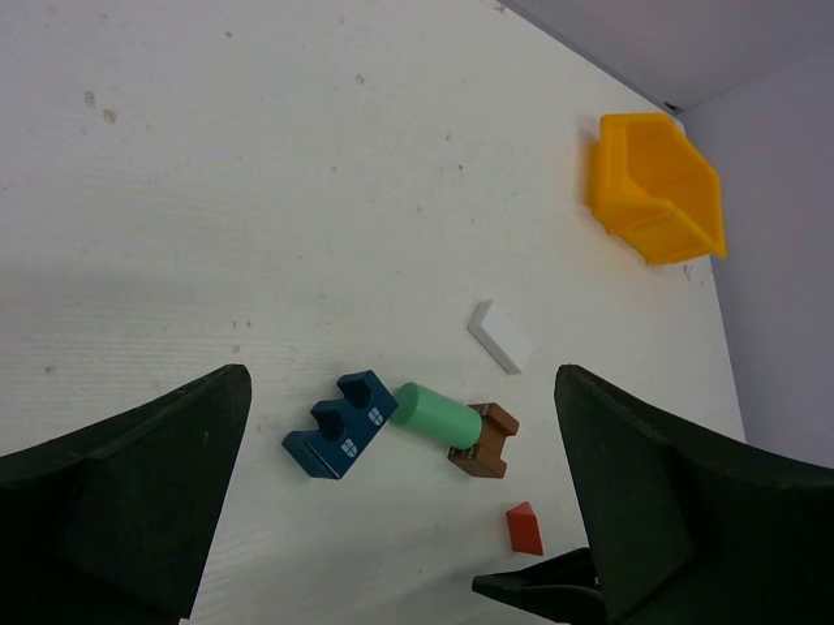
Based on the photo, is the blue block at pixel (329, 449) narrow enough to grip with fingers that open to 9 cm? Yes or no?
=> yes
To reach the blue block at pixel (329, 449), which way would the brown block at pixel (482, 461) need to slide across the image, right or left?
=> left
Against the blue block at pixel (329, 449), is the white block at pixel (493, 328) positioned right or left in this shot?
=> right
